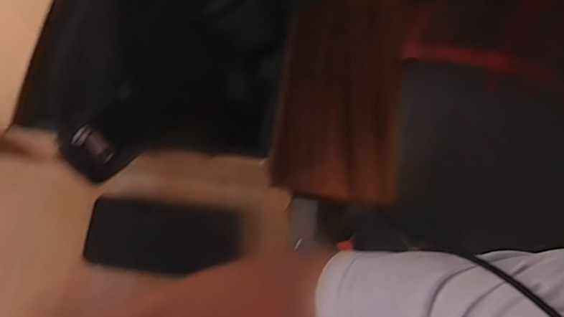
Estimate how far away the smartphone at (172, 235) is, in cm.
53.2
